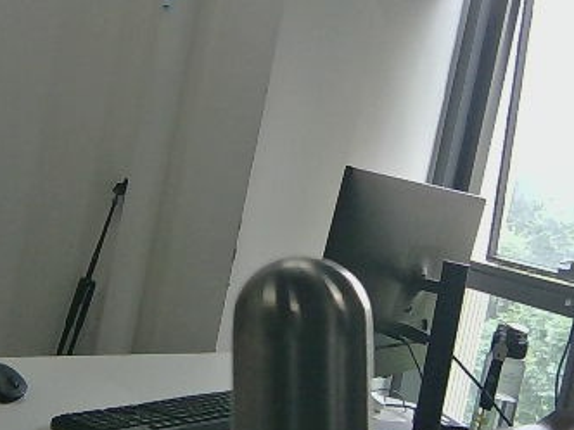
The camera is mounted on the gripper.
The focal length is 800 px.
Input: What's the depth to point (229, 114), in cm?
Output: 253cm.
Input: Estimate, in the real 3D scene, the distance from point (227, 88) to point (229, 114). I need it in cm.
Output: 9cm.
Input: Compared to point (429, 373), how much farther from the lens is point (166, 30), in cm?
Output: 135cm.
